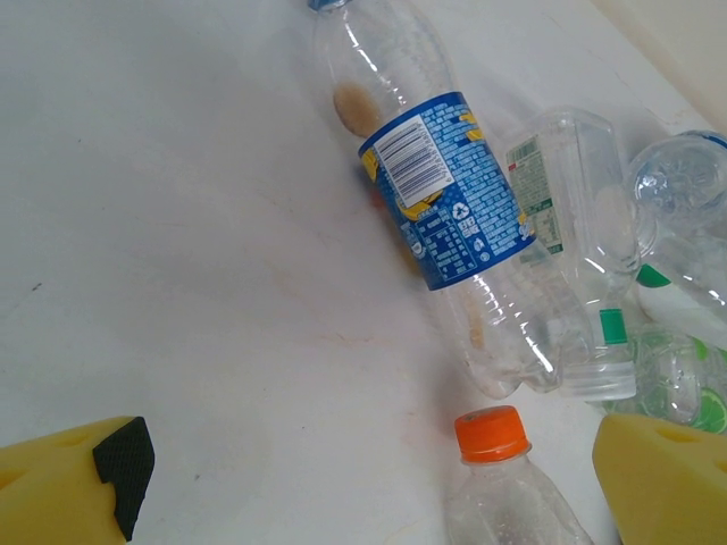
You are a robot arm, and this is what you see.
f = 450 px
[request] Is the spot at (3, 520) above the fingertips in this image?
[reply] No.
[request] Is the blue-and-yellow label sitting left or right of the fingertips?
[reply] Right.
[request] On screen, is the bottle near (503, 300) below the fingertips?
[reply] No.
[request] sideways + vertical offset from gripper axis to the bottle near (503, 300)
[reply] Right: 5.9 cm and down: 2.3 cm.
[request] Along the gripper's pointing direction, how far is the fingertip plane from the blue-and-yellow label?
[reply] 12.4 cm.
